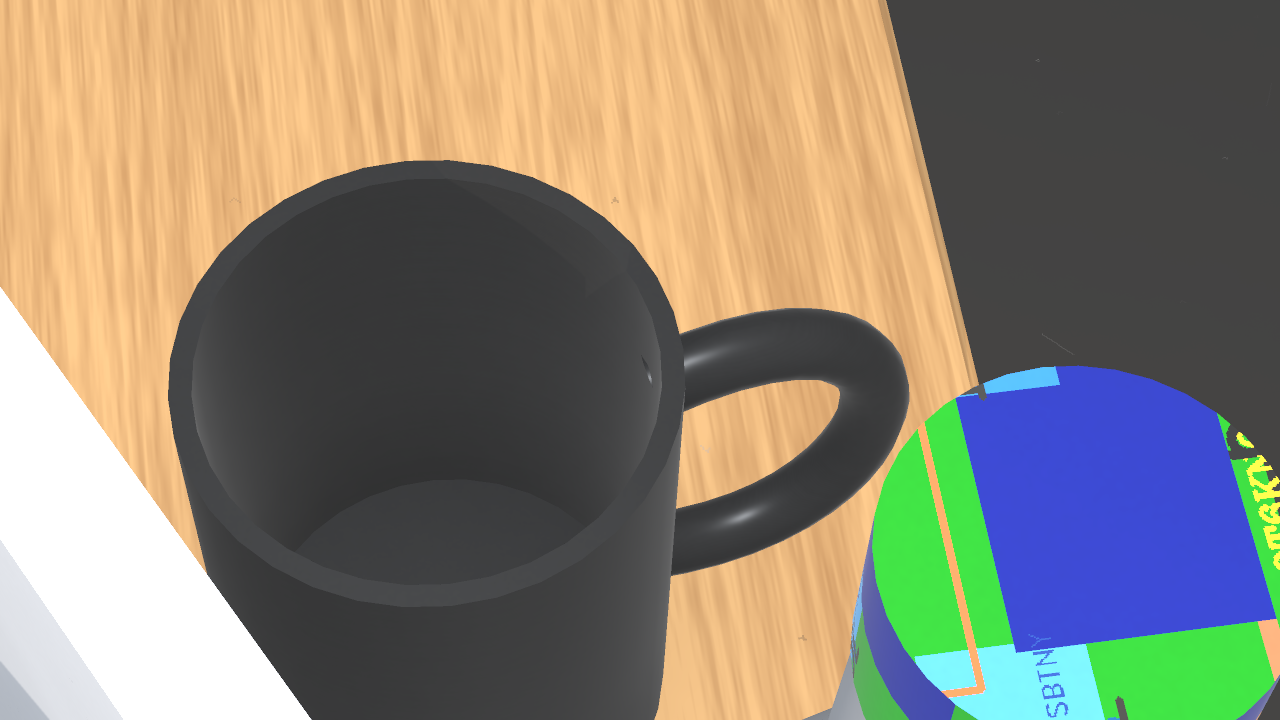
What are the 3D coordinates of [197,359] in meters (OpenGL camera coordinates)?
(-0.057, 0.000, -0.366)

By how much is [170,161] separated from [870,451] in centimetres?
14.5

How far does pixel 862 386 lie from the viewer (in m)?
0.39

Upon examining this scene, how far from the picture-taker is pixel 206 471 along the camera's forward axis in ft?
1.17

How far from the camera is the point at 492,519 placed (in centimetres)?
44.9

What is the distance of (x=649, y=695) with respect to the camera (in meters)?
0.42

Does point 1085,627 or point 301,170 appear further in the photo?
point 301,170

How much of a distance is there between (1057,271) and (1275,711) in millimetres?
228

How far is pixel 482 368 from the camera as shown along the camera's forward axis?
1.382 feet

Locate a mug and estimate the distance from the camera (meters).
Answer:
[480, 444], 0.442 meters

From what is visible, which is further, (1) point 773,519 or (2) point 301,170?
(2) point 301,170

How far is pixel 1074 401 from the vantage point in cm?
20.1

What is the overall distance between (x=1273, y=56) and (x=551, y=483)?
0.97 m

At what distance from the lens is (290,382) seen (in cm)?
40.7

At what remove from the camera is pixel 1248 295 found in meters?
1.28

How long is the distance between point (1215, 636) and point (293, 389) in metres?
0.23

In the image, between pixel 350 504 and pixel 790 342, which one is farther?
pixel 350 504

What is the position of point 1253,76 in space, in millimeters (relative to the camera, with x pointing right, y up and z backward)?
(291, 135, -1346)
